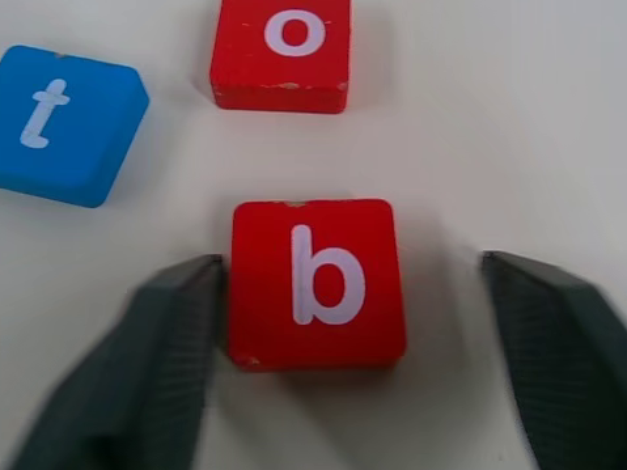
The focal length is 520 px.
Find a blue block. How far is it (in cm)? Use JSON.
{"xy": [50, 126], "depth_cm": 10.6}
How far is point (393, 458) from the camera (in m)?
0.094
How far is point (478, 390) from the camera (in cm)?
10.0
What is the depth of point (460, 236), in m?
0.114
